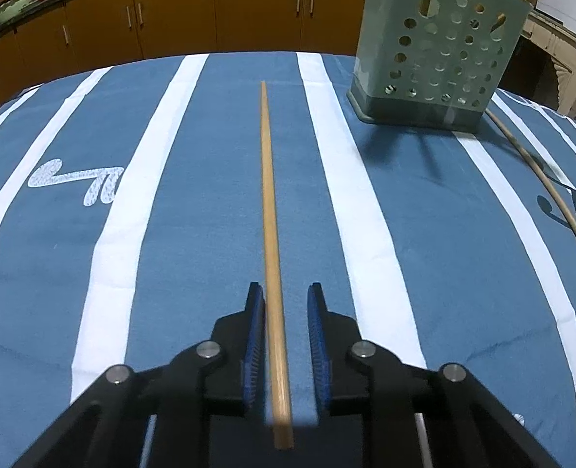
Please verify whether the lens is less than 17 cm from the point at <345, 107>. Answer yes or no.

No.

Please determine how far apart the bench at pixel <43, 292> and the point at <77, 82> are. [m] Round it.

It's about 0.30 m.

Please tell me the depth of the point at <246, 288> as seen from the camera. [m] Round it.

0.13 m or so.

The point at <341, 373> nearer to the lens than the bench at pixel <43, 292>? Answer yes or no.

Yes.

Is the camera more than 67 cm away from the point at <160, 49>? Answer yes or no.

Yes.

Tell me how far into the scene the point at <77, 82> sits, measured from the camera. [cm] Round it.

Somewhere near 27 cm.

